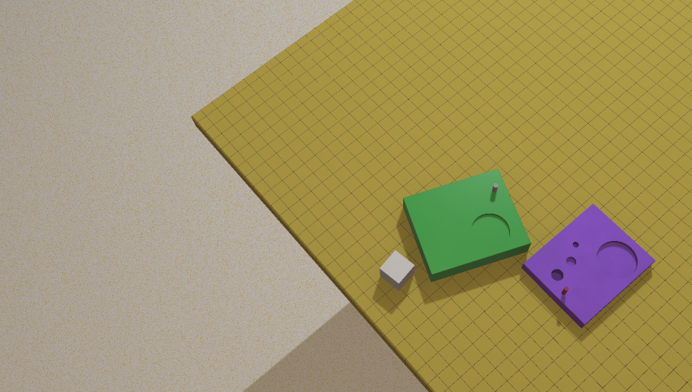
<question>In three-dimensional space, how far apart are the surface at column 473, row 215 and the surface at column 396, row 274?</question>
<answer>12 cm</answer>
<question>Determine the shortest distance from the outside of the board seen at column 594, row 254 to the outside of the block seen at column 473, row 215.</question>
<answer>1 cm</answer>
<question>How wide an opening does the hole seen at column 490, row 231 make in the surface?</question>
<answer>5 cm</answer>
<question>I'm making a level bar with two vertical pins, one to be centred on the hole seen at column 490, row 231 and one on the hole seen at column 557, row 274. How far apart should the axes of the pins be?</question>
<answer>9 cm</answer>
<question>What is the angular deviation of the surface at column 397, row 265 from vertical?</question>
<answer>90 deg</answer>
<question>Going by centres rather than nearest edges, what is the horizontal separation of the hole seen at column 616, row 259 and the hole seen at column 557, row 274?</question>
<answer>7 cm</answer>
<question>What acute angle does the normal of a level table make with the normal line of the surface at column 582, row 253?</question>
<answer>0 deg</answer>
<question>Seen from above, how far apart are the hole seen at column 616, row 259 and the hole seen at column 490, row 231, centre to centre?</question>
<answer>15 cm</answer>
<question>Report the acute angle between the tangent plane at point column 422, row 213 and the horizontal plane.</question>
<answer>0 deg</answer>
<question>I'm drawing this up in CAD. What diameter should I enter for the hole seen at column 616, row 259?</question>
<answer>5 cm</answer>
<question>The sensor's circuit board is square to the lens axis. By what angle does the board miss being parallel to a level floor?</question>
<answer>25 deg</answer>
